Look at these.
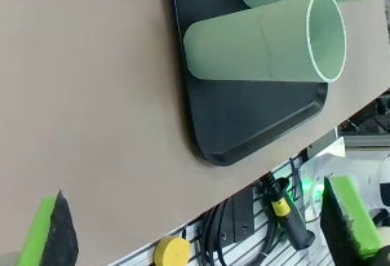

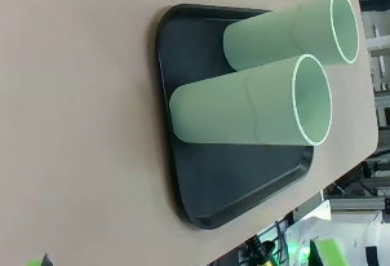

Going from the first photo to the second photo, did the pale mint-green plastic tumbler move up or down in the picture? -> down
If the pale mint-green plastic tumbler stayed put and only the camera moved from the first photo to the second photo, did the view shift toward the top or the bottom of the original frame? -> the top
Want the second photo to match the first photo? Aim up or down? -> down
